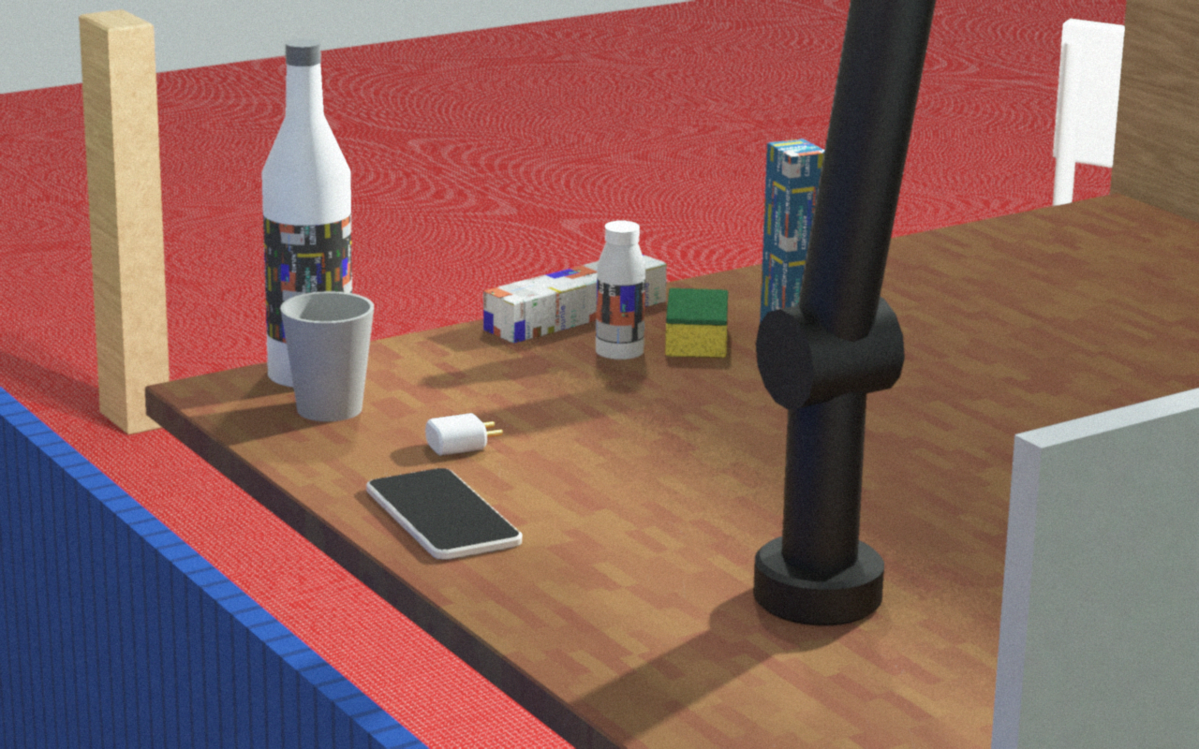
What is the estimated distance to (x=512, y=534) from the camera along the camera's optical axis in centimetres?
206.8

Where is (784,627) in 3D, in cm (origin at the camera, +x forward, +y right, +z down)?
(194.3, 13.3, 18.2)

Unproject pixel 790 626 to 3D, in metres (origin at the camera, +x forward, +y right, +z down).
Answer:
(1.945, 0.137, 0.182)

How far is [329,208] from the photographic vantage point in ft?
7.61

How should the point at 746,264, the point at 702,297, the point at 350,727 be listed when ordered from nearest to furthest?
the point at 350,727 → the point at 702,297 → the point at 746,264

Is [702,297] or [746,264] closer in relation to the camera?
[702,297]

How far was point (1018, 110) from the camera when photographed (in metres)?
6.77

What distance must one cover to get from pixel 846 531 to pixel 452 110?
482.9 cm

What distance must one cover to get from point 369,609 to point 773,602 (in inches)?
85.15

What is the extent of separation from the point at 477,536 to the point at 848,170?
0.44 metres

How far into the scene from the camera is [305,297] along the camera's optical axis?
2.32 m

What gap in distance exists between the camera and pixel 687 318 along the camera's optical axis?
244.5 centimetres

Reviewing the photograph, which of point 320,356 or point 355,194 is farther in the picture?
point 355,194

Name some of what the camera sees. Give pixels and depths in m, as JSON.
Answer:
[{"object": "plug", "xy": [458, 433], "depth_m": 2.225}, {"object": "cup", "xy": [328, 352], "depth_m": 2.268}]

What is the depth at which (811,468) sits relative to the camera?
6.308 ft

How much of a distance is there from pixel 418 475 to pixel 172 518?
2.25 m

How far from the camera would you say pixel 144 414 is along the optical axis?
468.0cm

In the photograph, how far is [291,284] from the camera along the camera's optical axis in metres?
2.34
